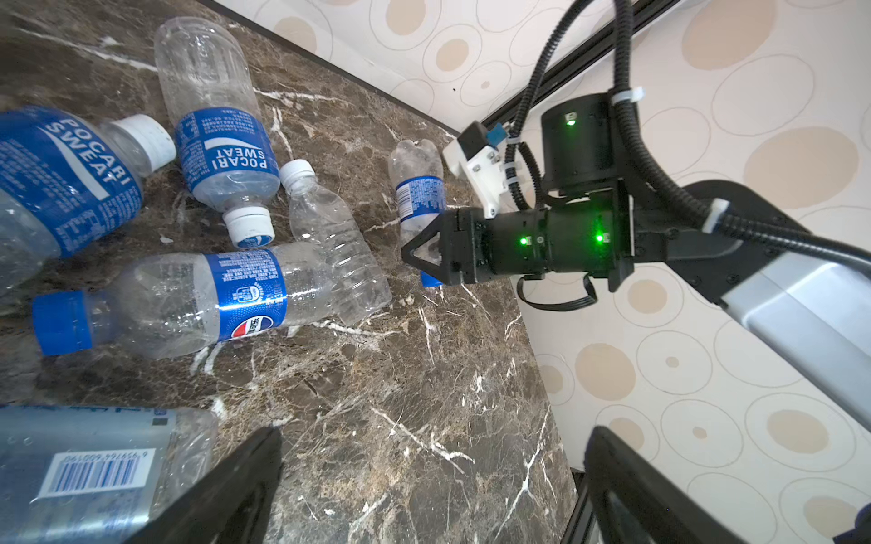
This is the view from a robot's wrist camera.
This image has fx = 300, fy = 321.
If the image were rotated 180 degrees, which side of the barcode-labelled bottle @ (89,471) would the unlabelled white-capped bottle @ (334,240) be on, left or right?
Answer: left
If the unlabelled white-capped bottle @ (334,240) is to end up where the barcode-labelled bottle @ (89,471) is now, must it go left or right in the camera view?
Answer: left
If a grayscale depth render shows close things white and distant things black, which would be blacker, the unlabelled white-capped bottle @ (334,240) or the Pepsi-labelled bottle @ (212,297)?
Answer: the unlabelled white-capped bottle
